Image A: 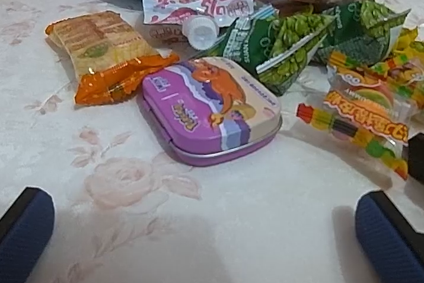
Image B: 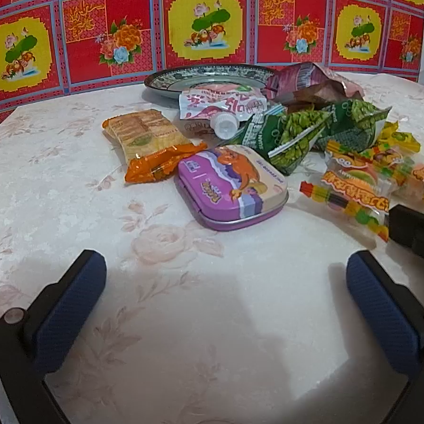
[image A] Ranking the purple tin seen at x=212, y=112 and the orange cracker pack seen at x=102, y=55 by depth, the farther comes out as the orange cracker pack.
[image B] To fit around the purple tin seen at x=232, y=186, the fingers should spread 5.1 cm.
